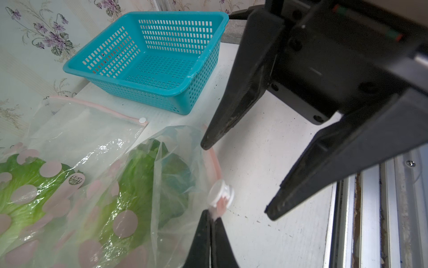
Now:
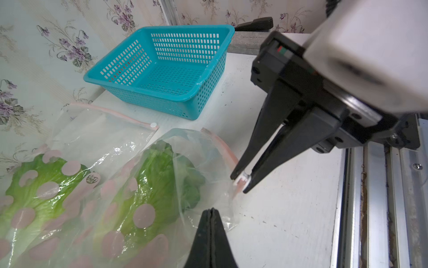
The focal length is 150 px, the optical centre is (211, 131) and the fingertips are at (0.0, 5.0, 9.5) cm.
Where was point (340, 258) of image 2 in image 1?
[333, 256]
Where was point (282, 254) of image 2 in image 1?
[276, 254]
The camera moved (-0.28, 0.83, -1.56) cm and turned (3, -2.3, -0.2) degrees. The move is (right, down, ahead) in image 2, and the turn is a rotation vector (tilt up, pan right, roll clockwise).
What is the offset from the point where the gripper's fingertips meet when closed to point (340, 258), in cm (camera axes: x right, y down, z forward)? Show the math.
Same point in image 1: (333, 256)
Lens distortion: small
Without the rotation = (333, 256) rotated by (-3, 2.3, 0.2) degrees = (349, 275)
Parallax in y = 275 - 258 = 17 px
Pixels from centre = 275 - 131 = 144 px
Depth = (focal length × move down - pixels from centre × move ahead) / parallax = (150 × 0.83 - 144 × (-1.56)) / 17 = (124.5 - (-224.64)) / 17 = 349.14 / 17 = 20.5 cm
Right of the camera ≈ 17.7 cm
Down from the camera ≈ 16.2 cm
Offset = (right, down, depth) - fingertips = (17.7, 16.2, 20.5) - (0.0, 5.0, 9.5) = (17.7, 11.2, 11.0) cm
Between the fingers? no
